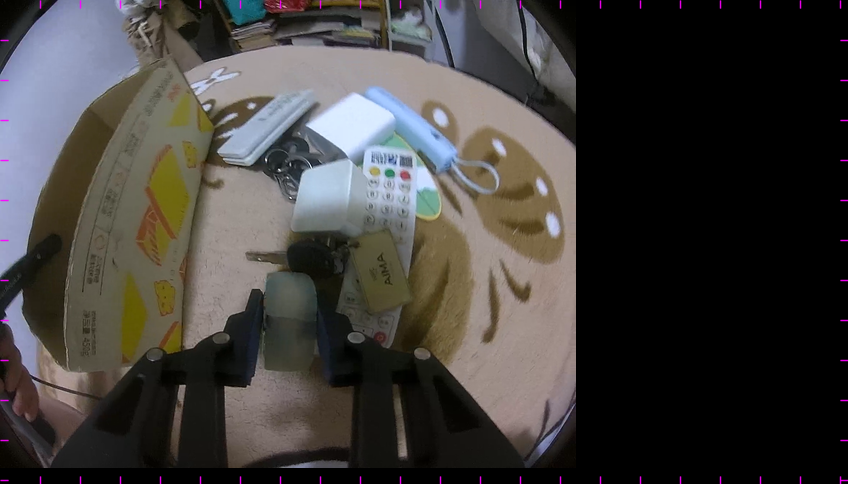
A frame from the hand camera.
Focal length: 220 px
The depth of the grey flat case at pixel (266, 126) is 181 mm.
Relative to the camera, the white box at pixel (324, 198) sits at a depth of 149 mm.
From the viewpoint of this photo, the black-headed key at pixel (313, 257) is 146 mm away.
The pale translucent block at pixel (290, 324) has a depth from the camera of 106 mm.
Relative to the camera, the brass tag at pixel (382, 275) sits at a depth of 132 mm.
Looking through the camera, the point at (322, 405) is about 126 mm away.
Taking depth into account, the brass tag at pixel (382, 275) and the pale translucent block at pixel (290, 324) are 68 mm apart.
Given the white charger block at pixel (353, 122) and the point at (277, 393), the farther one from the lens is the white charger block at pixel (353, 122).
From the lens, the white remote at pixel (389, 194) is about 146 mm away.
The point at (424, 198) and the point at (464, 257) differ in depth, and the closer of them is the point at (464, 257).
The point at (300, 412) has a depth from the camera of 127 mm.
